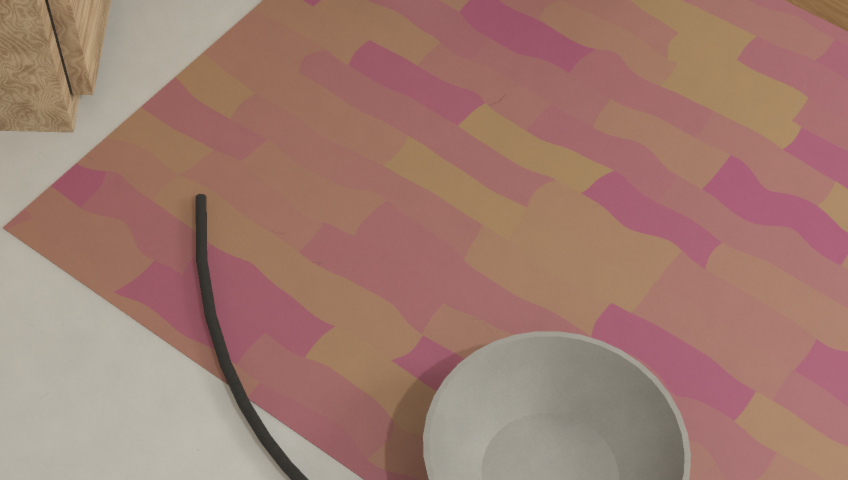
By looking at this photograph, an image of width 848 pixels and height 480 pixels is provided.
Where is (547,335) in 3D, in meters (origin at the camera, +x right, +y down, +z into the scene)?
(0.063, 0.049, 0.714)

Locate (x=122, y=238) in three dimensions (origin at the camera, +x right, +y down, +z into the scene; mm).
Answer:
(-169, -1, 785)

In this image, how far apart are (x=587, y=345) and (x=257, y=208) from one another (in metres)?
0.211

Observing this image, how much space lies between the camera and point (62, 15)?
77.4cm

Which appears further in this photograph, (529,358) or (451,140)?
(451,140)

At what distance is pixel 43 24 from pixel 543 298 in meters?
0.310

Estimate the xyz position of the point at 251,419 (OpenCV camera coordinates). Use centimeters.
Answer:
(-8.8, 9.2, 71.4)

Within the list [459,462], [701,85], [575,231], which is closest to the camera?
[459,462]

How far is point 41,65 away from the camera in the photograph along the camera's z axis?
2.564 feet

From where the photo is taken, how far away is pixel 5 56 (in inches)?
30.54

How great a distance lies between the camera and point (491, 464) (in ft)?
2.315

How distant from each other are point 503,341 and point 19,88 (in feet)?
1.039

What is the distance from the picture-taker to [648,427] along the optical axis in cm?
70.3

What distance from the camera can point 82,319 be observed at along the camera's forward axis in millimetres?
754

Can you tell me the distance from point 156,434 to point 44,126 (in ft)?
0.714

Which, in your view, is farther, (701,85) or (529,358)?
(701,85)

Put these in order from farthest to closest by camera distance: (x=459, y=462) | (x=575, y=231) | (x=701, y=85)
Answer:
(x=701, y=85)
(x=575, y=231)
(x=459, y=462)

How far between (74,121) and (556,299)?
0.306 meters

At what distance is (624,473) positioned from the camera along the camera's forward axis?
0.703 metres

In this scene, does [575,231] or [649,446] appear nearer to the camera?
[649,446]

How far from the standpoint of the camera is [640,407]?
0.707 metres

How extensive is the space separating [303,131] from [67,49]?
143 millimetres

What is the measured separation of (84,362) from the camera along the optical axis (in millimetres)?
739
